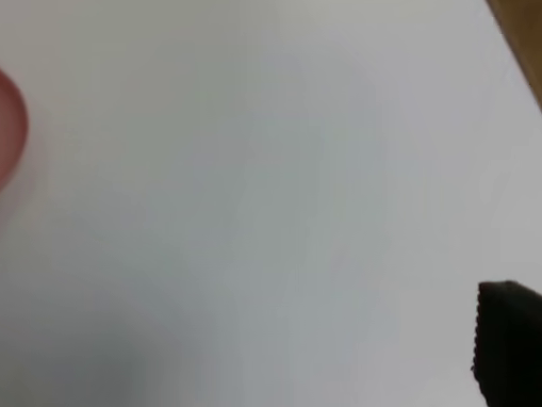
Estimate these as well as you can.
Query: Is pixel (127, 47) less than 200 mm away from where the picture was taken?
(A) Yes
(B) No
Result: B
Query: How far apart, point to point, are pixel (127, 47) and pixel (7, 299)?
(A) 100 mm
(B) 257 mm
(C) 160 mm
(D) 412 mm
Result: C
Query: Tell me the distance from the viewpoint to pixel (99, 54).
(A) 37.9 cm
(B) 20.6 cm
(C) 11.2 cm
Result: A
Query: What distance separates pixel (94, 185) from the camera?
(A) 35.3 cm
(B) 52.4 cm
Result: A
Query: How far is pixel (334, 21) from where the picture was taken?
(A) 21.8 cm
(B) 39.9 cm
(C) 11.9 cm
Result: B
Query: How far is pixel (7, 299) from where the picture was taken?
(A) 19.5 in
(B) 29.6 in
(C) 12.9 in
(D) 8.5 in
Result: C
